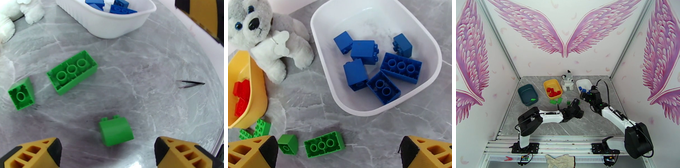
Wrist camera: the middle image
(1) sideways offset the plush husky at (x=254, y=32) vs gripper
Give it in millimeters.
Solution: left 135 mm
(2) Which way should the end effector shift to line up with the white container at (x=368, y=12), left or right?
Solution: right
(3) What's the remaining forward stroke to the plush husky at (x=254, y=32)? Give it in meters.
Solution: 0.148 m
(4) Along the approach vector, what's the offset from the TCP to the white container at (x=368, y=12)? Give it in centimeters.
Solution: 28.0 cm
